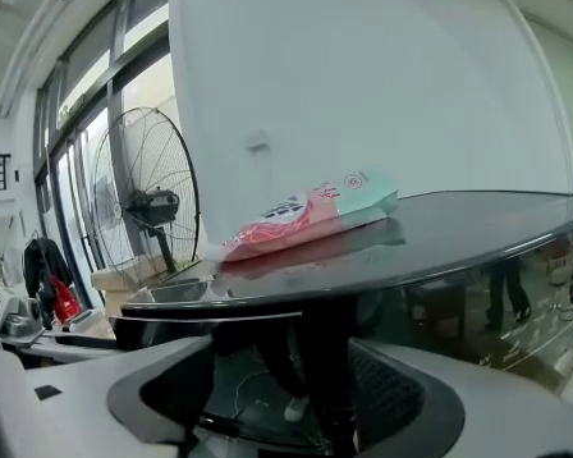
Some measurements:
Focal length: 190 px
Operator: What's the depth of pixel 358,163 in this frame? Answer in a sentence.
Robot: The photo places pixel 358,163 at a depth of 78.8cm.
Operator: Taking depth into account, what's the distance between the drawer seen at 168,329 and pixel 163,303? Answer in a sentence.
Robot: The Euclidean distance from the drawer seen at 168,329 to pixel 163,303 measures 1.8cm.
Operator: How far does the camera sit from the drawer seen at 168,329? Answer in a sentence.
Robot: The drawer seen at 168,329 lies at roughly 10.5cm from the camera.
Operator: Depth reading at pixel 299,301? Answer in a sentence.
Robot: The distance between the lens and pixel 299,301 is 9.3cm.
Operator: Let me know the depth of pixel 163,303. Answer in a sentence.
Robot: The range from the camera to pixel 163,303 is 11.2cm.
